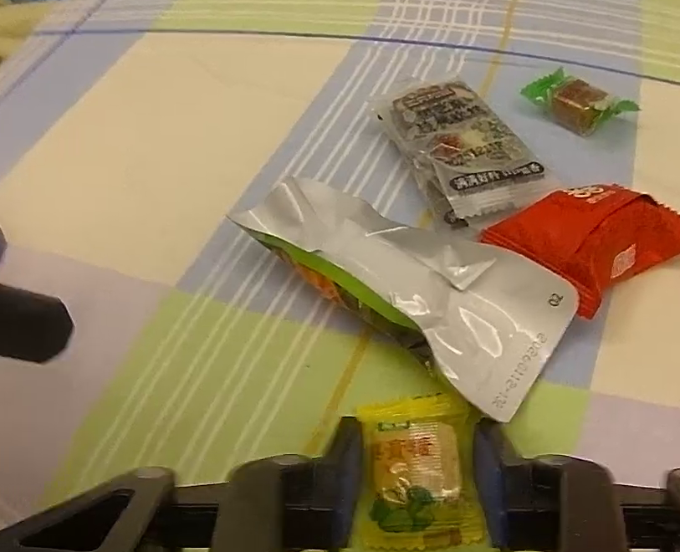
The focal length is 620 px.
If I drew a straight line from the spot at pixel x=53, y=488 to the red packet at x=595, y=240, how long would it be? (in cm) Just the number. Answer "missing" if you can't see it. 18.9
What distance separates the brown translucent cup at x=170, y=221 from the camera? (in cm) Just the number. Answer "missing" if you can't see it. missing
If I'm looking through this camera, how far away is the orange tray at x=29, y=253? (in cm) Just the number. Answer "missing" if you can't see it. missing
Where in the image do you see a green-wrapped candy, and how far from the camera (in cm)? Answer "missing" if you can't see it. x=577, y=97, 24.1 cm
Is a yellow-wrapped candy in the frame? yes
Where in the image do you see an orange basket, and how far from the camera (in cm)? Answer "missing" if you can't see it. missing
I want to know how far the spot at pixel x=524, y=317 is from the camera. (in cm) Just the number. 17.6
Which is farther from the spot the photo was taken from, the spot at pixel x=471, y=399 or the dark grey packet at x=462, y=147? Answer "missing" if you can't see it. dark grey packet at x=462, y=147
